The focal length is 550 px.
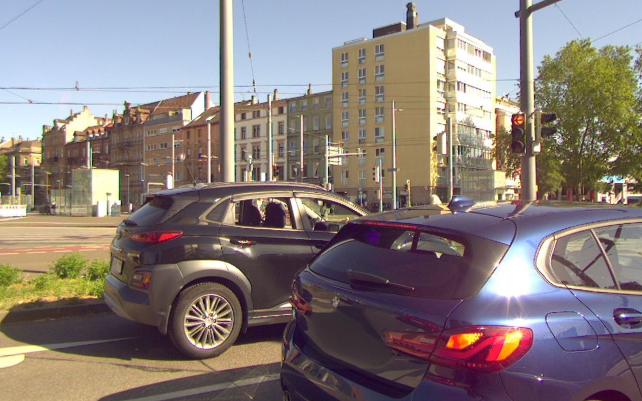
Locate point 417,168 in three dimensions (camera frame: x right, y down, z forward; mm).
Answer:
(12205, -4008, 70280)

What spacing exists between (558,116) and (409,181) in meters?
19.6

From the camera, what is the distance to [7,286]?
320 inches

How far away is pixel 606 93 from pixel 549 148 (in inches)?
542

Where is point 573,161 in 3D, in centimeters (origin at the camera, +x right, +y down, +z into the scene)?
(3129, -470, 6949)

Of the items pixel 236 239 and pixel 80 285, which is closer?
pixel 236 239

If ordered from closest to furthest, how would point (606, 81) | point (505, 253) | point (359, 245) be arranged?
point (505, 253), point (359, 245), point (606, 81)

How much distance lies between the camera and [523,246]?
265 cm

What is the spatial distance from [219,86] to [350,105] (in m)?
68.6

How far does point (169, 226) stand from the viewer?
4984 millimetres

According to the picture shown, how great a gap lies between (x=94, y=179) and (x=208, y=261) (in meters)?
52.6

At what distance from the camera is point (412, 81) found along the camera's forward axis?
70675 mm

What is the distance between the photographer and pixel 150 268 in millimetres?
4669

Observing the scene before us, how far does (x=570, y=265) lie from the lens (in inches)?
128

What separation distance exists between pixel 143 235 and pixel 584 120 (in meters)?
68.9

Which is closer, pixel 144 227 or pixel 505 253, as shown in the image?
pixel 505 253

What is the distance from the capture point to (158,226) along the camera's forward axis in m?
4.92

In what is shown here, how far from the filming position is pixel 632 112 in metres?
61.5

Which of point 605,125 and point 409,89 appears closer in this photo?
point 605,125

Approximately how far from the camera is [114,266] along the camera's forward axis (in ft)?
16.9

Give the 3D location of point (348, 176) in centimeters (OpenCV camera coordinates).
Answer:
(380, -325, 7729)

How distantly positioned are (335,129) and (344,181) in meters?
7.47

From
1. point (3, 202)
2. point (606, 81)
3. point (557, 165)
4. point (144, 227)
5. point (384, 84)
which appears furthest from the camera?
point (384, 84)
